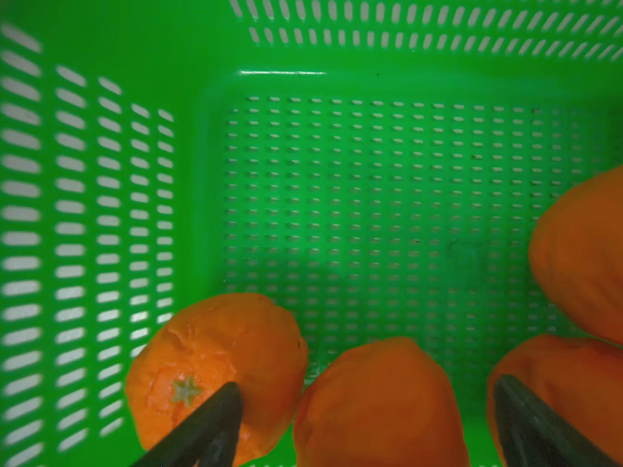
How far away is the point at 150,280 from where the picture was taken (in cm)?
14.6

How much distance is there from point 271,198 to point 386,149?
7.4 centimetres

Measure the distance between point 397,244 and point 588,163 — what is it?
0.13m

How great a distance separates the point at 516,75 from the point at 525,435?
169 millimetres

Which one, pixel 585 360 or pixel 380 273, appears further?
pixel 380 273

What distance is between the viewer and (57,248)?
113 millimetres

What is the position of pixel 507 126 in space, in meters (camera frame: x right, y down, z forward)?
(0.120, -0.061, 0.145)

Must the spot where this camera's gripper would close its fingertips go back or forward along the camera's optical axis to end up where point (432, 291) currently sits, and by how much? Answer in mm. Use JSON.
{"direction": "forward", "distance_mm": 55}

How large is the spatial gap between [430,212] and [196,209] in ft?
0.46

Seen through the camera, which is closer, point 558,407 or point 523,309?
point 558,407

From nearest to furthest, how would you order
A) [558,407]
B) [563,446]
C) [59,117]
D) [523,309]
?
[563,446]
[558,407]
[59,117]
[523,309]

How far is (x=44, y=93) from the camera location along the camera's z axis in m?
0.11

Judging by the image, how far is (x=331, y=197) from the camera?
157 mm

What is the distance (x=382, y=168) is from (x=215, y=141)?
0.327 feet

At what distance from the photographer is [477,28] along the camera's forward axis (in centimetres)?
12.2

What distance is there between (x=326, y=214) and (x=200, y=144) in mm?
83

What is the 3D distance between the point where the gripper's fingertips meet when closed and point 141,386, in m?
0.08

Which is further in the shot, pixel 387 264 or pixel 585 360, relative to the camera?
pixel 387 264

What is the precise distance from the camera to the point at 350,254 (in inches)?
6.07

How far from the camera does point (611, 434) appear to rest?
0.07 metres

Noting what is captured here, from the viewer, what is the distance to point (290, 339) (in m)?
0.12

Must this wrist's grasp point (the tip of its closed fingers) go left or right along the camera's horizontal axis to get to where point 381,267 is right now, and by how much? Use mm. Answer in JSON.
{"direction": "right", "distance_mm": 28}

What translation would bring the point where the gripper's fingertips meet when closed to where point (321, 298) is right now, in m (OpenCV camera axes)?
(-0.008, -0.018, 0.063)

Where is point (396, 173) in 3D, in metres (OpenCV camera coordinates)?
(0.052, -0.034, 0.152)

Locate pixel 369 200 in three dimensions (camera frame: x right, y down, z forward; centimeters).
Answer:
(3.6, -1.8, 15.4)

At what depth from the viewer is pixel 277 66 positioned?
16.0 cm

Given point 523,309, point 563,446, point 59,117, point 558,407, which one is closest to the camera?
point 563,446
